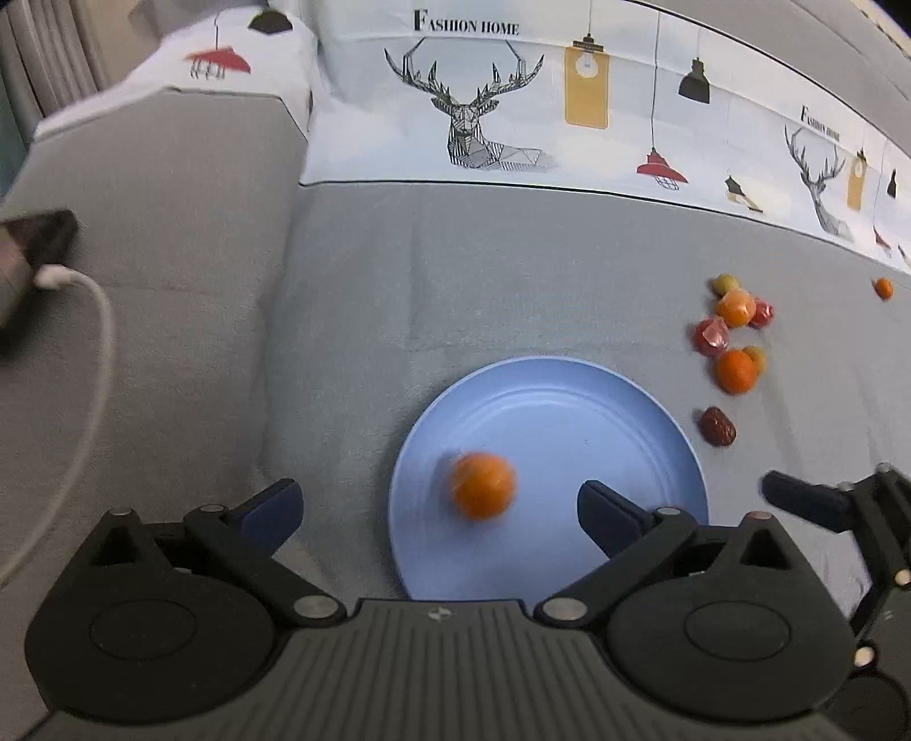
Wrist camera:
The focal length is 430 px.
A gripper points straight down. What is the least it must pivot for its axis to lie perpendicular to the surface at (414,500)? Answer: around 32 degrees
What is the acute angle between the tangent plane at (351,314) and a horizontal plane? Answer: around 0 degrees
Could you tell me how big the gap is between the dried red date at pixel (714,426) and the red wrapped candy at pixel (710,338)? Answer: around 61 millimetres
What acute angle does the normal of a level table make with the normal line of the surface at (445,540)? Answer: around 10 degrees
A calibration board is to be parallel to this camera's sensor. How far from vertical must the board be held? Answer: around 59 degrees
